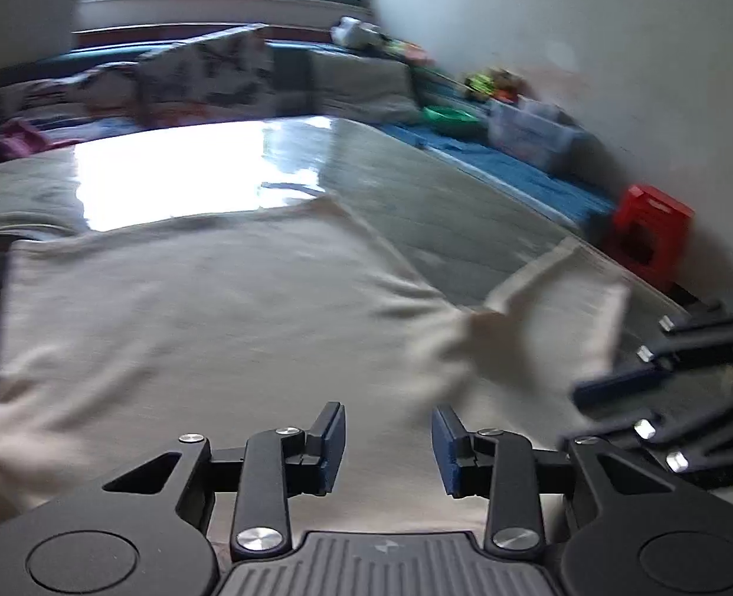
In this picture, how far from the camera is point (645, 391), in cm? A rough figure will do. 20 cm
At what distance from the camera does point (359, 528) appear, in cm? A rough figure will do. 16 cm
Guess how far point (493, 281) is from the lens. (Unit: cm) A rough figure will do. 35 cm
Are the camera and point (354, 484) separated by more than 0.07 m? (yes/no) Yes
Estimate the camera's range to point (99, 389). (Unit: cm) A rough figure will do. 19 cm
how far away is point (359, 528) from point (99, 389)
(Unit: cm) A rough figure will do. 14 cm
